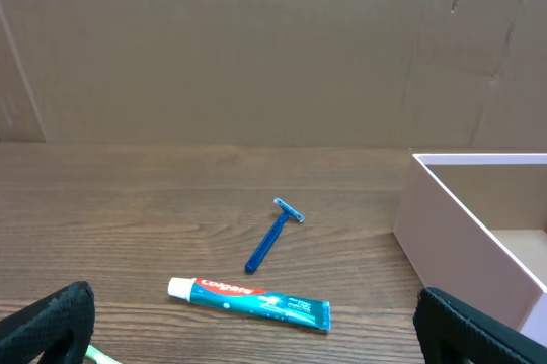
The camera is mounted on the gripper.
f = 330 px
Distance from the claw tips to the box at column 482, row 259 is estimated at 21.2 centimeters.
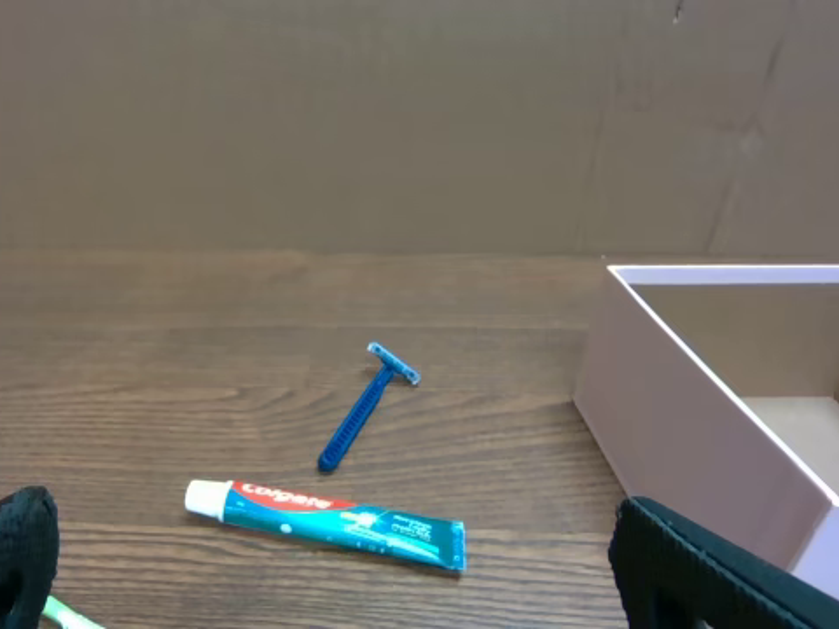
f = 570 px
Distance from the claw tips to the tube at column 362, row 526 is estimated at 19.9 centimeters.
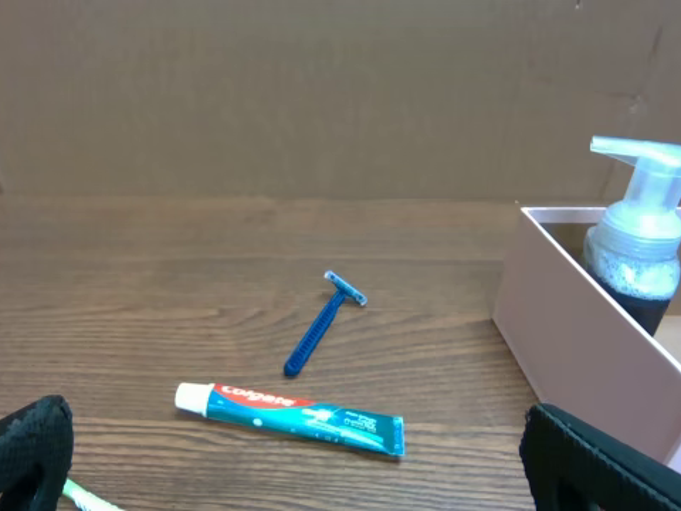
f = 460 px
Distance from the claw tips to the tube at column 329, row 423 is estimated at 19.6 centimeters.
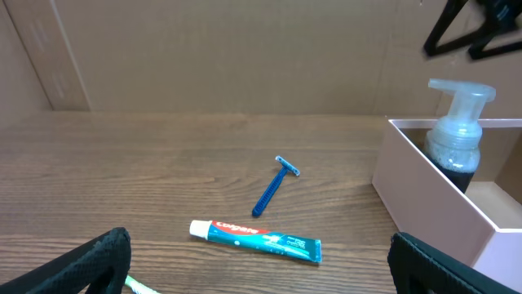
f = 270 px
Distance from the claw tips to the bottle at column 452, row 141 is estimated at 25.6 centimeters.
